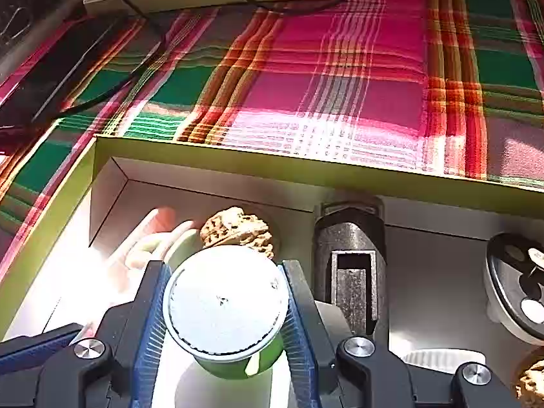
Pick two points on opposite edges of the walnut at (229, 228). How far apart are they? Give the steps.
Actual size: about 2.5 cm
Opposite edges: (203, 225), (271, 235)
Size in the image = sqrt((271 - 203)^2 + (235 - 225)^2) = 69 px
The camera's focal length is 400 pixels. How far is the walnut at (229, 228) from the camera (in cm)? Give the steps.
Depth = focal length * actual size / size in the image = 400 * 2.5 / 69 = 14.5 cm
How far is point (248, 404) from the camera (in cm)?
12.2
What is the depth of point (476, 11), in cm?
21.5
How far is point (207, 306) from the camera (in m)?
0.10
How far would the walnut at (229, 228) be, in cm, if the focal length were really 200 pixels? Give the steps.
Depth = focal length * actual size / size in the image = 200 * 2.5 / 69 = 7.2 cm
